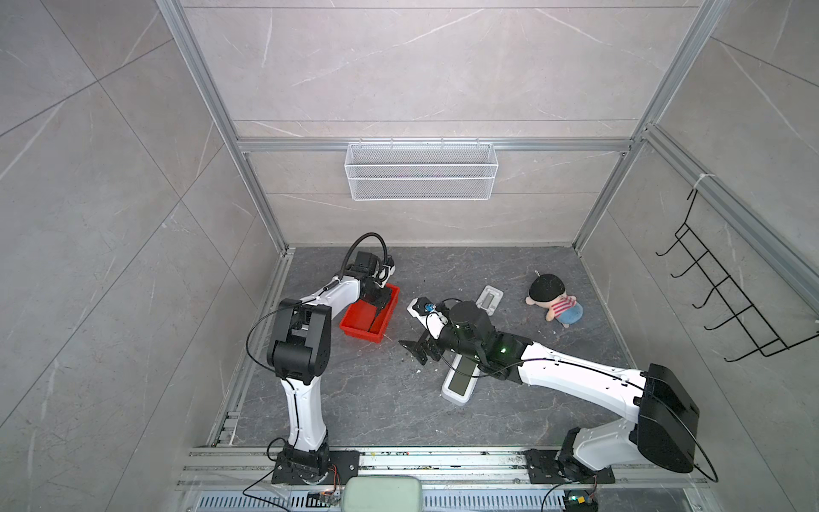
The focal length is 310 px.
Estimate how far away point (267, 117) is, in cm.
89.7
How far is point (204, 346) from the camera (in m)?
0.78
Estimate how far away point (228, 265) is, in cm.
92.9
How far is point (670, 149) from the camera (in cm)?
80.6
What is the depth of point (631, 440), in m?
0.48
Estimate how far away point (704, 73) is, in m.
0.75
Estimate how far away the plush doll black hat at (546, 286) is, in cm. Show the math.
Endpoints: (529, 292), (562, 281)
Real span ≈ 11.0 cm
Span in the image = √((562 − 529)² + (292 − 281)²) = 35 px
Depth = focal length × real span / span in the image = 310 × 11.0 / 35 = 97.4 cm
